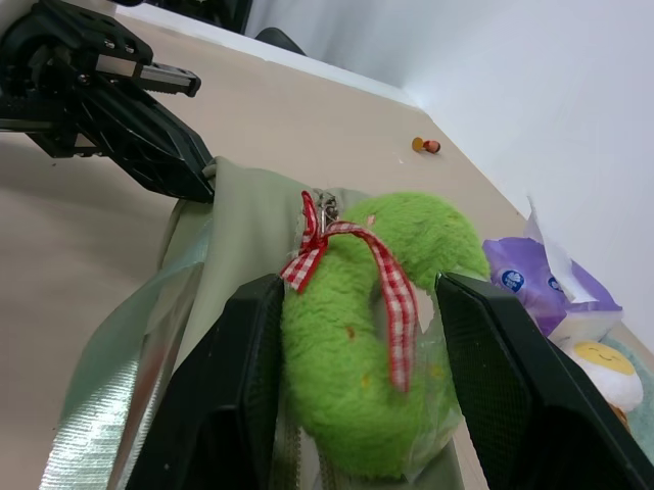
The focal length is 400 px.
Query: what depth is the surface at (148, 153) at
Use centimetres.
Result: 17.6 centimetres
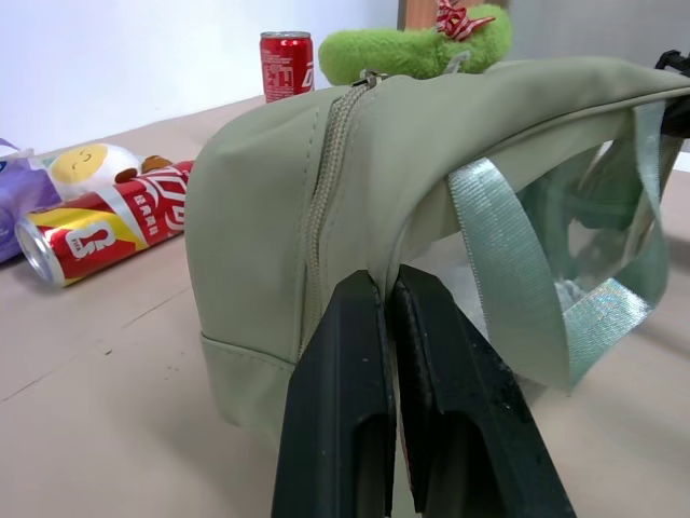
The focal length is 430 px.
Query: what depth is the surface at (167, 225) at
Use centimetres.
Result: 33.6 centimetres
